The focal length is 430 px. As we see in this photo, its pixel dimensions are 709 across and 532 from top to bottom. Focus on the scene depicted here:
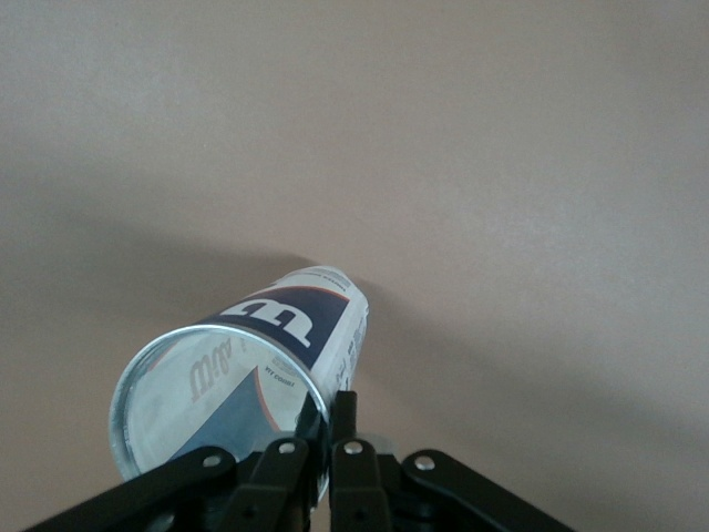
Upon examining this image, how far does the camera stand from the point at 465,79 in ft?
1.18

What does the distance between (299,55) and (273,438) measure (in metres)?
0.30

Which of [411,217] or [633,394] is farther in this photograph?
[633,394]

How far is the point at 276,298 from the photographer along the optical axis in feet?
0.62

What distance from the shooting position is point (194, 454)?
0.11 m

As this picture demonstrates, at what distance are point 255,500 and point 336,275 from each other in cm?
19.3

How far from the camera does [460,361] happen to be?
1.295ft

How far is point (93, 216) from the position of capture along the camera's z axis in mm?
360

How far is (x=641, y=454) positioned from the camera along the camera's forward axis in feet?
1.37

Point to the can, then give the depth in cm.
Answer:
[290, 321], 16.5 cm

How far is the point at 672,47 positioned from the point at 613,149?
96 millimetres

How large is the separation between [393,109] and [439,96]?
0.04 m

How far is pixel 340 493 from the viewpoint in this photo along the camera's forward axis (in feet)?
0.31

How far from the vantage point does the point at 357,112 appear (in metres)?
0.36

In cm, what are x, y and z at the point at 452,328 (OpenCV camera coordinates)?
(8.6, 5.2, 39.0)

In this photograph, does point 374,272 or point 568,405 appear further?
point 568,405

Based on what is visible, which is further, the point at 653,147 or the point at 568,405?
the point at 568,405

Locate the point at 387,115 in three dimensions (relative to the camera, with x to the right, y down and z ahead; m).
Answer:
(0.025, -0.130, 0.361)
